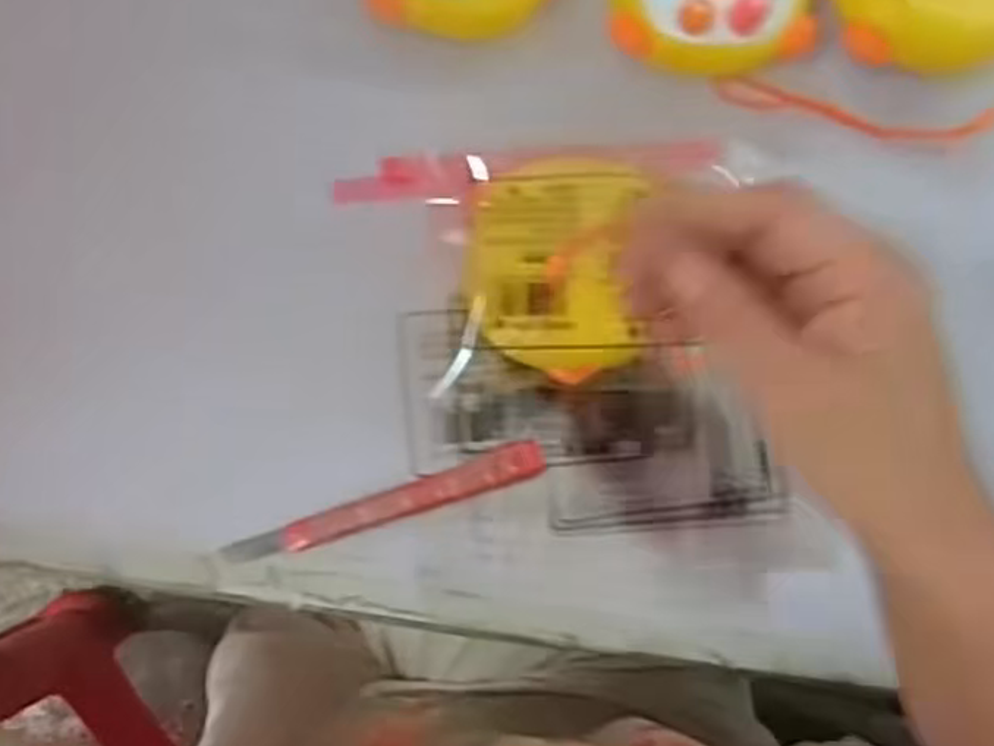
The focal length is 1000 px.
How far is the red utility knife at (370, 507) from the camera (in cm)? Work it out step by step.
Edge pixels: (232, 562), (544, 452)
Real span across the line of sight ≈ 13.7 cm
Apparent span = √((544 - 232)² + (562 - 452)²) = 331 px
Distance from the camera = focal length × real span / apparent span = 1000 × 13.7 / 331 = 41.4 cm
